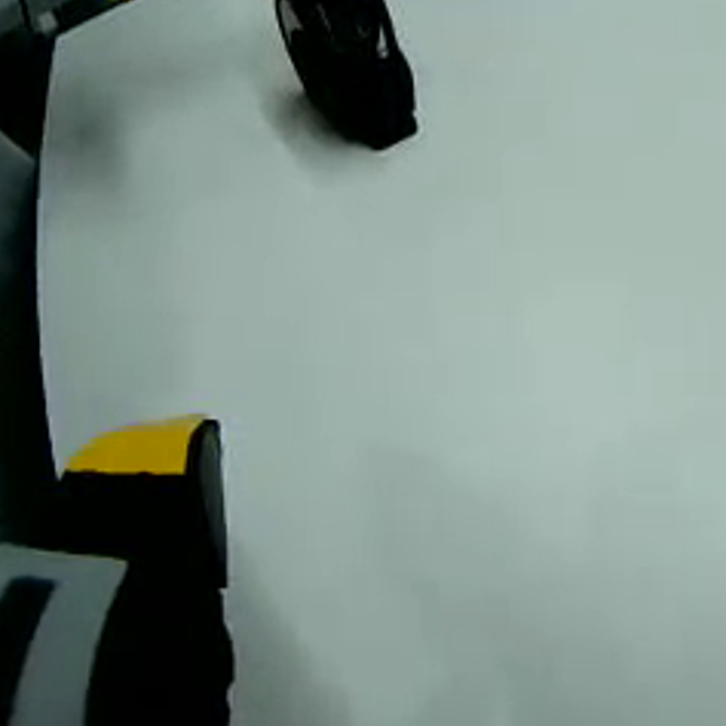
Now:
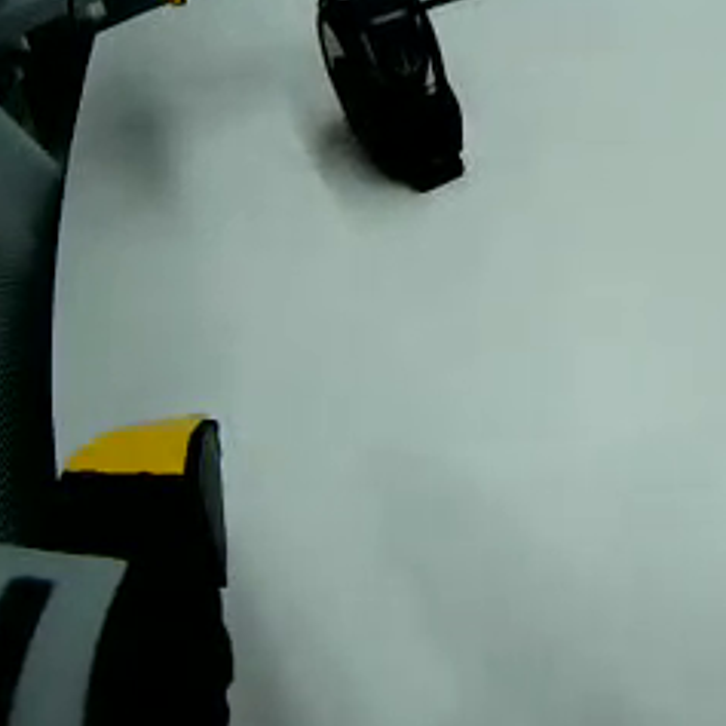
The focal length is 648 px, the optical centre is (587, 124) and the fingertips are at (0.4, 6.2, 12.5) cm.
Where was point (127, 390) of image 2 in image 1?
[111, 382]
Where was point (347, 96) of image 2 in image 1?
[305, 67]
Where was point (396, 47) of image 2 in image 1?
[350, 17]
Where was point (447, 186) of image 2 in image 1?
[405, 146]
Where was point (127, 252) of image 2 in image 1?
[104, 241]
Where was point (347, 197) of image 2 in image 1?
[310, 165]
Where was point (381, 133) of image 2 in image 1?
[339, 99]
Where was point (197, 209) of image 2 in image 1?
[169, 187]
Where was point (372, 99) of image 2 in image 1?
[329, 67]
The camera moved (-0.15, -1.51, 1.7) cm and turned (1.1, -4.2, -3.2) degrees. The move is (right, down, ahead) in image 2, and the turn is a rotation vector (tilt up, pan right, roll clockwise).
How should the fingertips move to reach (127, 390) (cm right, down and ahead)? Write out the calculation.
Same point in image 1: (111, 382)
Lens distortion: too large to triangulate
Depth by eye ~ 19.1 cm
Right of the camera ~ -18.1 cm
Down from the camera ~ 10.5 cm
From the fingertips = (right, down, depth) - fingertips = (-18.1, 10.5, 19.1) - (0.4, 6.2, 12.5) = (-18.5, 4.3, 6.6) cm
Is that point where the fingertips would close? no
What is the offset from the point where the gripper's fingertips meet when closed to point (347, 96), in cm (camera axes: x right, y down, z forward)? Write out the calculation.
Same point in image 1: (305, 67)
Lens distortion: too large to triangulate
Depth by eye ~ 31.3 cm
Right of the camera ~ -12.2 cm
Down from the camera ~ -1.4 cm
From the fingertips = (right, down, depth) - fingertips = (-12.2, -1.4, 31.3) - (0.4, 6.2, 12.5) = (-12.6, -7.6, 18.8) cm
Is that point where the fingertips would close? no
